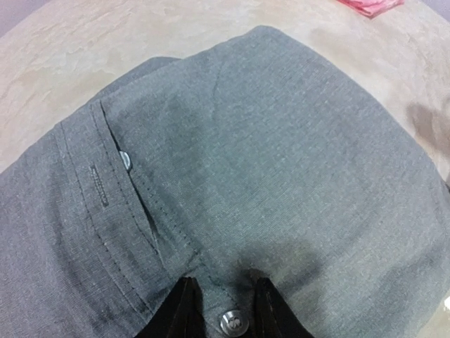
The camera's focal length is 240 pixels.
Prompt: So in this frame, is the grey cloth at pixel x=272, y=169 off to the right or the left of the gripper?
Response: Right.

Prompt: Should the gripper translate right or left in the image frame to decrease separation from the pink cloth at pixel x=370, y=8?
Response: Right.

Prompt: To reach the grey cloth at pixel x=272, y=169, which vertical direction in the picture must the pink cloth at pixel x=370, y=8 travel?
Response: Down.

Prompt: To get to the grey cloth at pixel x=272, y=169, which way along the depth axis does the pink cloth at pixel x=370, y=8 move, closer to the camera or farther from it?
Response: Closer.

